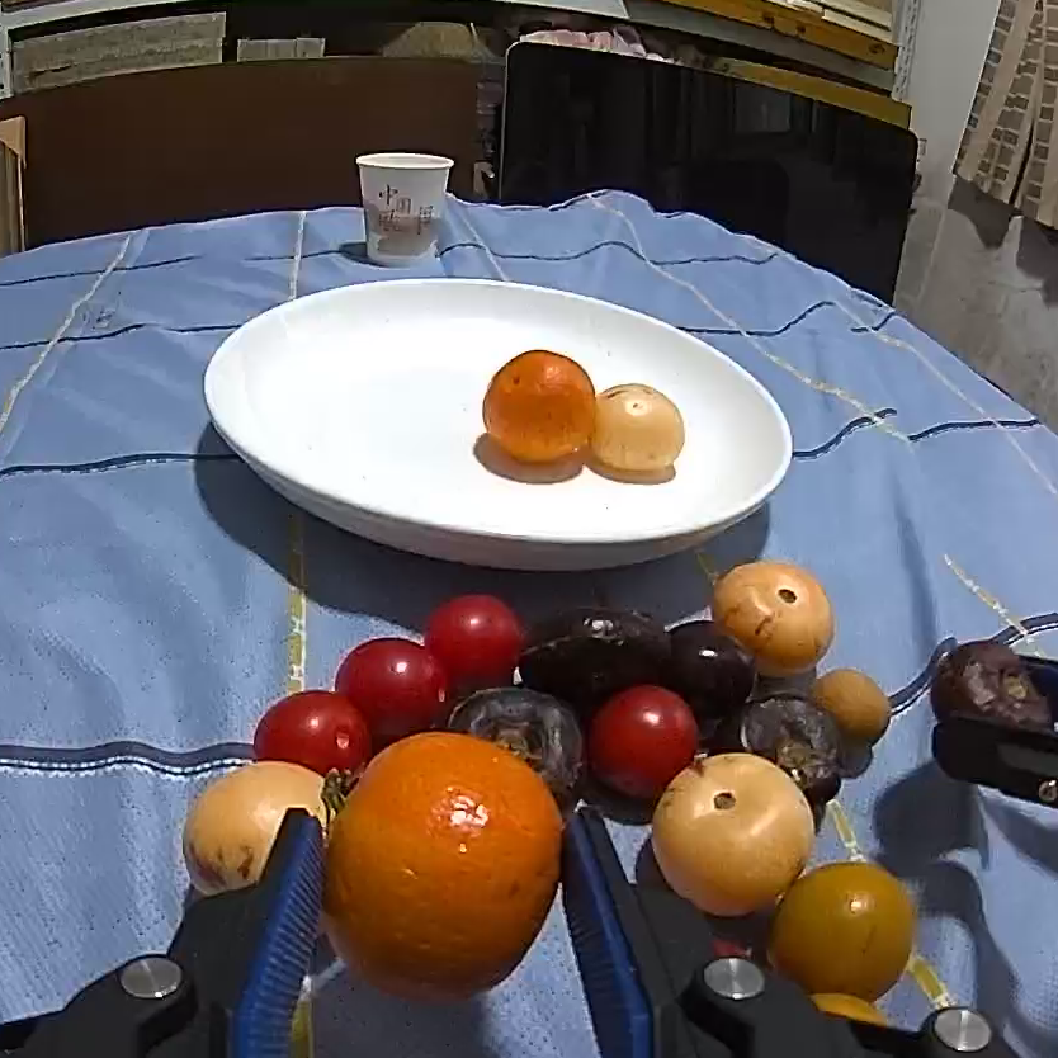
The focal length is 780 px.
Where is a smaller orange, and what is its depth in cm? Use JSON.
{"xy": [538, 396], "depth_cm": 29.7}
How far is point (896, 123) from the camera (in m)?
1.248
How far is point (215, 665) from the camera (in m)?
0.238
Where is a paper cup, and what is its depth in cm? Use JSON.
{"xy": [404, 189], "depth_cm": 50.3}
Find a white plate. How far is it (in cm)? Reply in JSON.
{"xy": [348, 396], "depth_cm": 35.6}
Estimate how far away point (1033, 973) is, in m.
0.161
